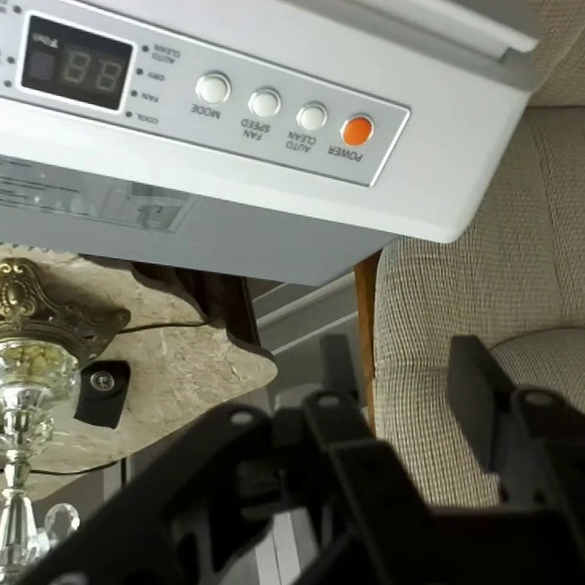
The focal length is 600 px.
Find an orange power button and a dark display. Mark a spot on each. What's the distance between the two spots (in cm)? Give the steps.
Orange power button: pixel (359, 124), depth ≈ 29.9 cm
Dark display: pixel (77, 62), depth ≈ 24.5 cm
Gap in the image plane ≈ 12.2 cm
Depth gap = 29.9 − 24.5 = 5.4 cm
Straight-line distance = √(gap in the image plane² + depth gap²) = √(12.2² + 5.4²) = 13.3 cm
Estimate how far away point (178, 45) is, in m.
0.251
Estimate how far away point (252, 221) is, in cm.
36.3
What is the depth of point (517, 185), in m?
0.787
